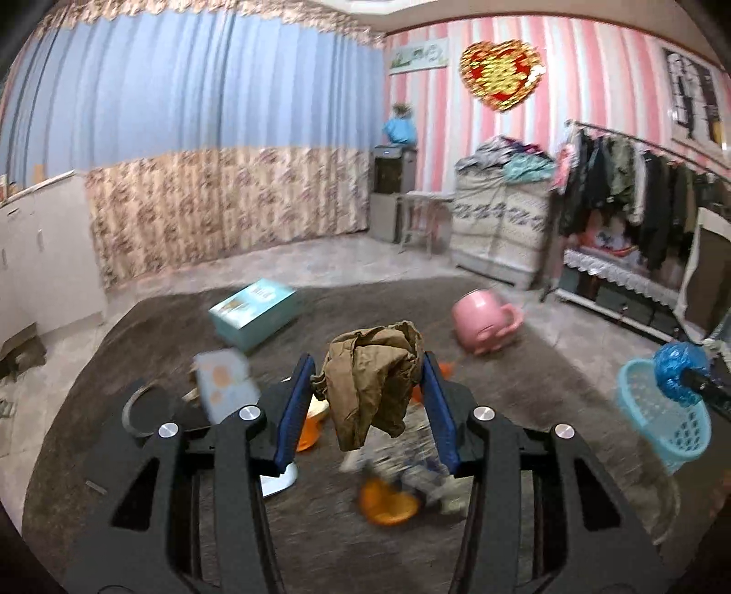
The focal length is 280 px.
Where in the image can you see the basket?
(663, 421)

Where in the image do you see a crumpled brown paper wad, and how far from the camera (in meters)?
(373,375), 0.102 meters

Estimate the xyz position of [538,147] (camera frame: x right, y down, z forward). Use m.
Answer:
(1.405, -1.158, 1.761)

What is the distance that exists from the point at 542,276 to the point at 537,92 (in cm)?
165.5

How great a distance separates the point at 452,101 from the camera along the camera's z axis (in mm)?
2281

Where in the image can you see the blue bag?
(670, 363)

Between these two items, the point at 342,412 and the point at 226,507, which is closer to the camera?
the point at 226,507

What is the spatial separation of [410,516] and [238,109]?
2642mm

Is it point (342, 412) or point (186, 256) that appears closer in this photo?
point (342, 412)

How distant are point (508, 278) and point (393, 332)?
2176 millimetres

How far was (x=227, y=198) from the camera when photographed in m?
2.14

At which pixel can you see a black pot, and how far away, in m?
(146,407), 0.165 m

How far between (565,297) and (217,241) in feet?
9.38

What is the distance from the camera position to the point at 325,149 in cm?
257.0

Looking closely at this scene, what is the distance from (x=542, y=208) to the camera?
5.444 ft

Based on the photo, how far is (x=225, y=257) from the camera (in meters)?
2.31

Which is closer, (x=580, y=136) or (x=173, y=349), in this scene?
(x=173, y=349)

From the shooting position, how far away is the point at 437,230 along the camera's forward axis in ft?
8.95

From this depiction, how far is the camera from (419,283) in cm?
55.2

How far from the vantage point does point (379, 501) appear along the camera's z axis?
0.17 metres

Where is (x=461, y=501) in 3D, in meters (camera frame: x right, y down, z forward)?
(0.079, 0.175, 0.175)
